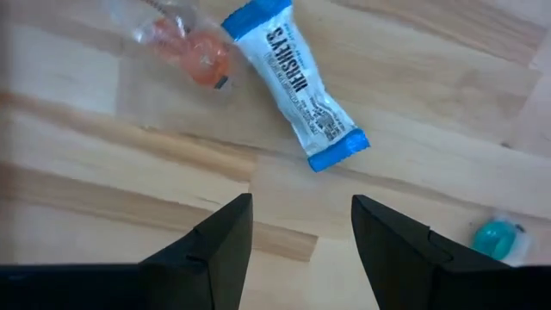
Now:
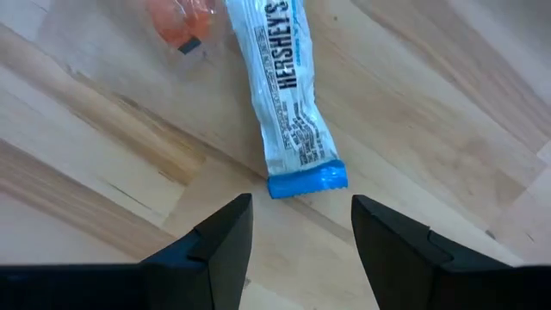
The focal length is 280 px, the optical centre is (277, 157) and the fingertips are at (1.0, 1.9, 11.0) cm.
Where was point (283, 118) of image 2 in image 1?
[305, 113]
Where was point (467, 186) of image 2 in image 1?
[472, 112]
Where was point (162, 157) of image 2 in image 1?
[225, 166]
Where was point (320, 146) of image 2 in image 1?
[340, 123]
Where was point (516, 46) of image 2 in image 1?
out of view
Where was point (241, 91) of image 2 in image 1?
[268, 102]
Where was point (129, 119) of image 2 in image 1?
[194, 147]
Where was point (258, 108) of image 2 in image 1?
[285, 112]
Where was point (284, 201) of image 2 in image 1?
[325, 170]
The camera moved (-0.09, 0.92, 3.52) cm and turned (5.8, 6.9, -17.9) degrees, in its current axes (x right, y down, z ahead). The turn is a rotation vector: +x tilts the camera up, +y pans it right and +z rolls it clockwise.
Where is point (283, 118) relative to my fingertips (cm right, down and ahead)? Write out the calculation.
In image 1: (305, 113)
Lens distortion: small
With the camera's turn undone = (305, 113) rotated by (-5.8, -6.9, 17.9) degrees = (279, 147)
Shift in y = 147 - 118 = 29 px
Pixels from centre = 147 - 157 = -10 px
Depth = (focal length × move down - pixels from centre × move ahead) / shift = (280 × 0.92 - (-10) × 3.52) / 29 = (257.6 - (-35.2)) / 29 = 292.8 / 29 = 10.1 cm
Right of the camera = (x - centre x) × depth / focal length = (283 - 277) × 10.1 / 280 = 0.2 cm
Down from the camera = (y - centre y) × depth / focal length = (118 - 157) × 10.1 / 280 = -1.4 cm
From the fingertips = (right, down, depth) - fingertips = (0.2, -1.4, 10.1) - (1.0, 1.9, 11.0) = (-0.8, -3.3, -0.9) cm
Between the fingers? no
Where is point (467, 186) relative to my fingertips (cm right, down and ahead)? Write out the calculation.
In image 1: (472, 112)
Lens distortion: small
With the camera's turn undone = (472, 112) rotated by (-5.8, -6.9, 17.9) degrees = (426, 195)
Shift in x = 426 - 467 = -41 px
Pixels from centre = 426 - 277 = 149 px
Depth = (focal length × move right - pixels from centre × move ahead) / shift = (280 × (-0.09) - 149 × 3.52) / (-41) = (-25.2 - 524.48) / (-41) = -549.68 / (-41) = 13.4 cm
Right of the camera = (x - centre x) × depth / focal length = (467 - 277) × 13.4 / 280 = 9.1 cm
Down from the camera = (y - centre y) × depth / focal length = (186 - 157) × 13.4 / 280 = 1.4 cm
From the fingertips = (right, down, depth) - fingertips = (9.1, 1.4, 13.4) - (1.0, 1.9, 11.0) = (8.1, -0.5, 2.4) cm
Between the fingers? no
